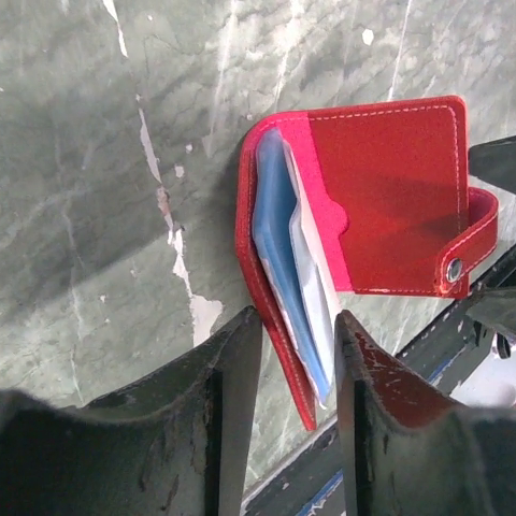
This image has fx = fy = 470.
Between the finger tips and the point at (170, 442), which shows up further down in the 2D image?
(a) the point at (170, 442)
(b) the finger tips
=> (a) the point at (170, 442)
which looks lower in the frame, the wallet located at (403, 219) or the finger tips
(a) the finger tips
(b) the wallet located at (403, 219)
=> (a) the finger tips
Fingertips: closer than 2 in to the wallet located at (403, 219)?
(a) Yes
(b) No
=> (b) No
